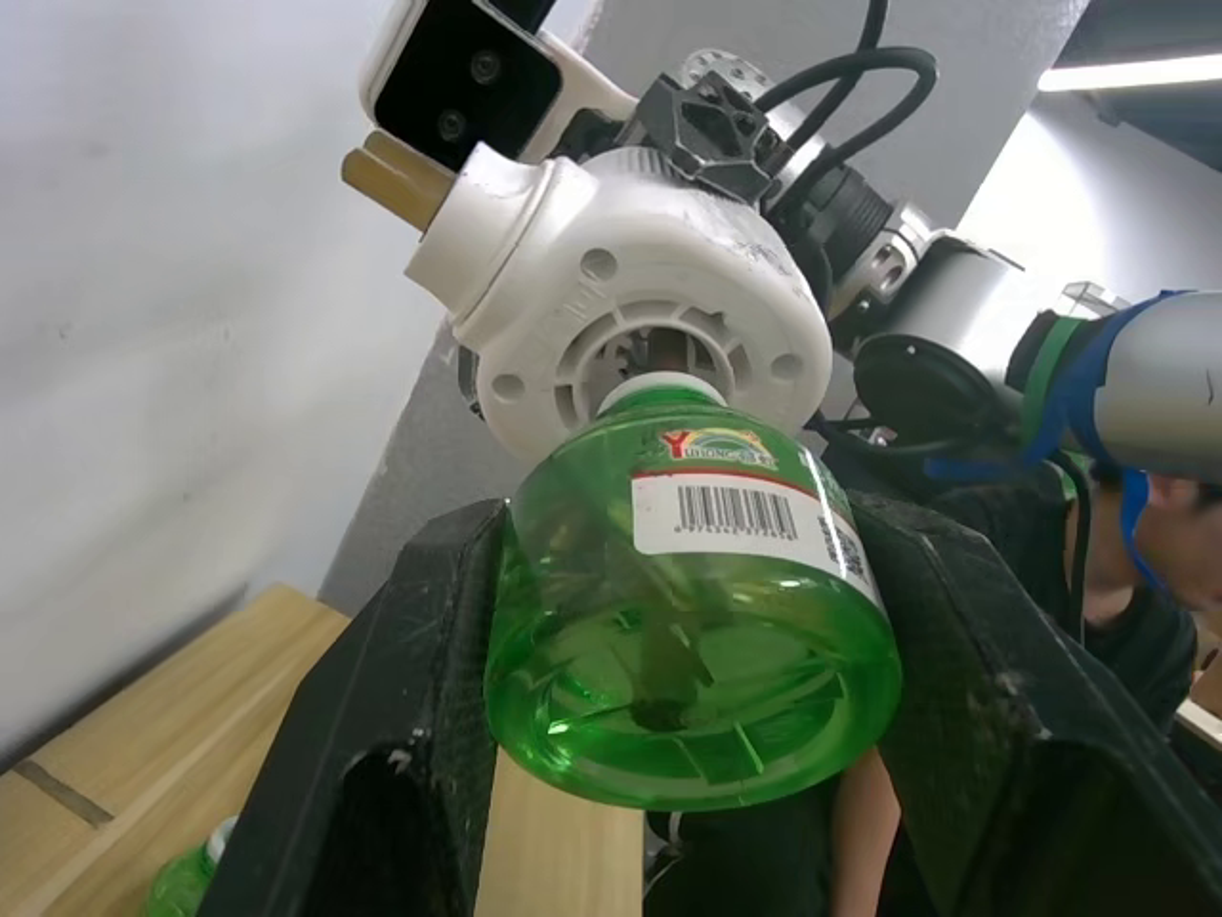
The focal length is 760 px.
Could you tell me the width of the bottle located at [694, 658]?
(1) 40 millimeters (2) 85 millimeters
1
